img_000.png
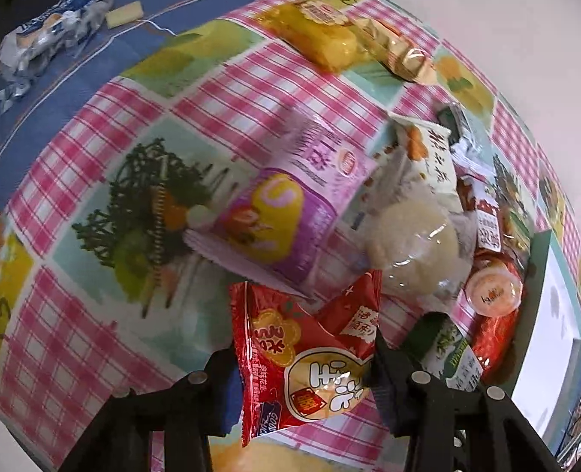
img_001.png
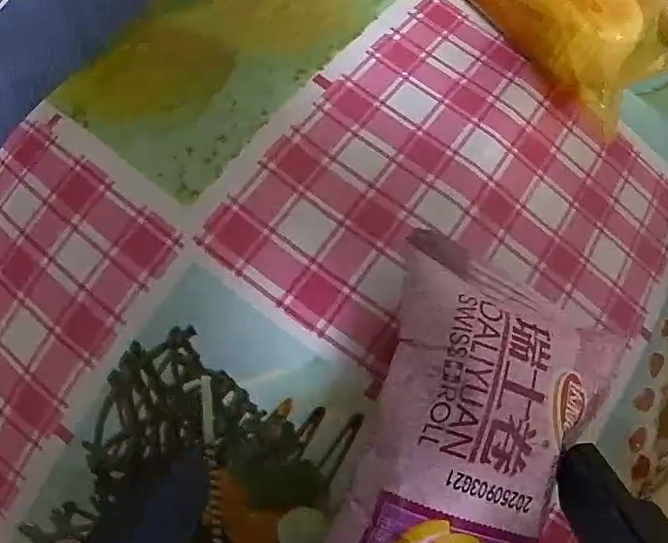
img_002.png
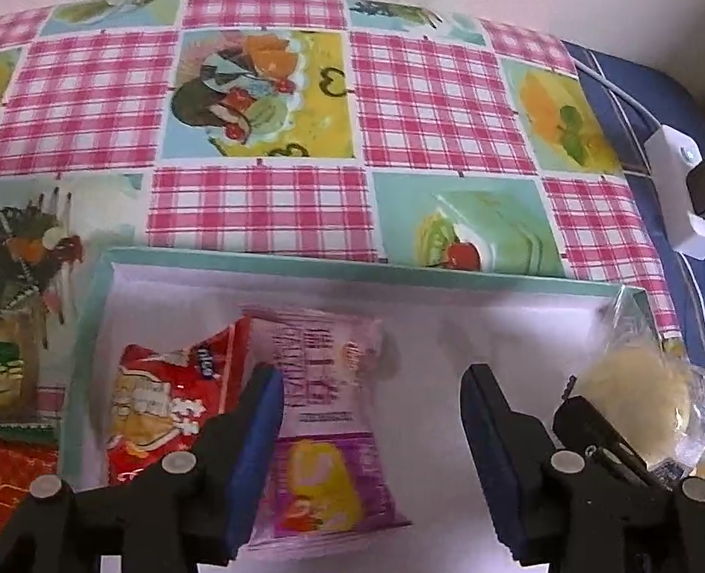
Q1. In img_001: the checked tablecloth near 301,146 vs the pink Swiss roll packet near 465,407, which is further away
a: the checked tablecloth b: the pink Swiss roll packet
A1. a

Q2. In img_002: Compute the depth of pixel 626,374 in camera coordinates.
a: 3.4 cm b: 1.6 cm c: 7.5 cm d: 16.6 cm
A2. d

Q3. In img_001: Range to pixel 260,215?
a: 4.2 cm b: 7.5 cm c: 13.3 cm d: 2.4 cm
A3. c

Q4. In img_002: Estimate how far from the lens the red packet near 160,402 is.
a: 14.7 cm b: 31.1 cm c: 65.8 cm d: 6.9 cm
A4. a

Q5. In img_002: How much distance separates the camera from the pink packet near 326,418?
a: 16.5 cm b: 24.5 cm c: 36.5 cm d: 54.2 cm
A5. a

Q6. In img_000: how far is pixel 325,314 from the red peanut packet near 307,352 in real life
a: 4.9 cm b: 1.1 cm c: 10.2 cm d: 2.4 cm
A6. d

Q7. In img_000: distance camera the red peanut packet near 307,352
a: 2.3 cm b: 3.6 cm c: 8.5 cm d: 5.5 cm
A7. c

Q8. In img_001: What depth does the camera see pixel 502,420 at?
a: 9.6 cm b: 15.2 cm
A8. a

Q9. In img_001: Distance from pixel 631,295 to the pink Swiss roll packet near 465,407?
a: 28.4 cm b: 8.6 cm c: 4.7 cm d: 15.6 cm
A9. b

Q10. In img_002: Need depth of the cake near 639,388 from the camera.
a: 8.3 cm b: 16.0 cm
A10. b

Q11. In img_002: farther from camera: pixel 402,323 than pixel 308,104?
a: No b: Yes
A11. a

